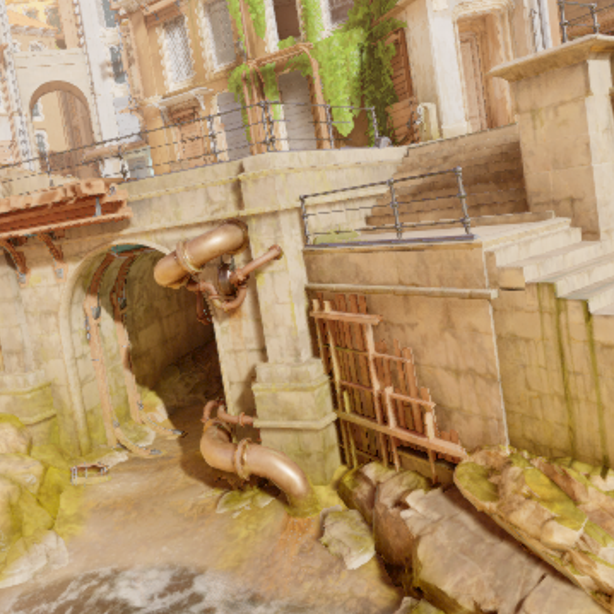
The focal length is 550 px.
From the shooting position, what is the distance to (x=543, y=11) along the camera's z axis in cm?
1607

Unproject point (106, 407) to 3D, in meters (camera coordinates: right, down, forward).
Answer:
(-5.10, 2.53, 13.56)

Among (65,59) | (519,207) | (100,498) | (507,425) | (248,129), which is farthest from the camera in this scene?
(65,59)

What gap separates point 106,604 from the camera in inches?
360

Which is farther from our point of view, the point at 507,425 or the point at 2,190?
the point at 2,190

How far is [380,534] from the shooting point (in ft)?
29.8

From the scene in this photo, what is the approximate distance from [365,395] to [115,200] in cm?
618

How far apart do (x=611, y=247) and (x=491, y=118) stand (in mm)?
12237

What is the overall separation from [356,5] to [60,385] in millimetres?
15924

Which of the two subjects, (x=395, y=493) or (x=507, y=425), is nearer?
(x=507, y=425)

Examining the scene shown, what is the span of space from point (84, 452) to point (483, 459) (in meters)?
8.92

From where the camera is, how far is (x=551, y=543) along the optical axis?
7272mm

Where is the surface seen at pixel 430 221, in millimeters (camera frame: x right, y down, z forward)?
(2316, -1712, 10987)

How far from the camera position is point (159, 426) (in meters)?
14.7

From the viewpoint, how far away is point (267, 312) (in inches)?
414

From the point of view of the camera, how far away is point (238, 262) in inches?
420

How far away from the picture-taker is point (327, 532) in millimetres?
9492

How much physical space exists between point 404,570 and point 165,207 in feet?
24.7

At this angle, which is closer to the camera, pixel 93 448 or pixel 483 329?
pixel 483 329

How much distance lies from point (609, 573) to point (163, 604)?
629 cm

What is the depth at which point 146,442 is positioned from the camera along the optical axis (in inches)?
558

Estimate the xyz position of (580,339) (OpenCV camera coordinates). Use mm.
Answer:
(3167, 333, 7121)

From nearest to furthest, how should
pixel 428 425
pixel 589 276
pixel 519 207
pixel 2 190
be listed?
pixel 589 276, pixel 428 425, pixel 519 207, pixel 2 190
